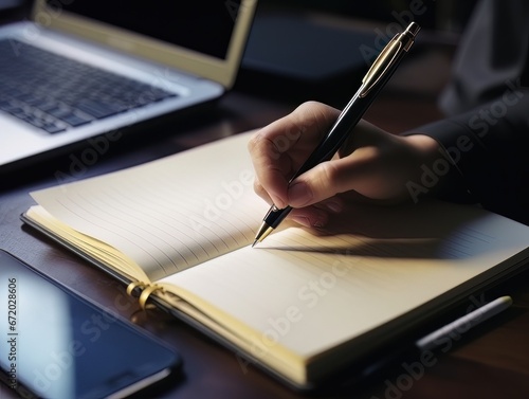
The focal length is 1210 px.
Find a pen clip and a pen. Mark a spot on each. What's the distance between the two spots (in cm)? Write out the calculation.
Pen clip: at (388, 58), depth ≈ 57.9 cm
Pen: at (349, 115), depth ≈ 57.8 cm
Difference in the image plane ≈ 3.3 cm
Depth difference = 57.9 - 57.8 = 0.1 cm
Distance = √(difference in the image plane² + depth difference²) = √(3.3² + 0.1²) = 3.3 cm
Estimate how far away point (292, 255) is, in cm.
55.2
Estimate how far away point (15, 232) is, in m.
0.60
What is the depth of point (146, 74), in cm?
78.8
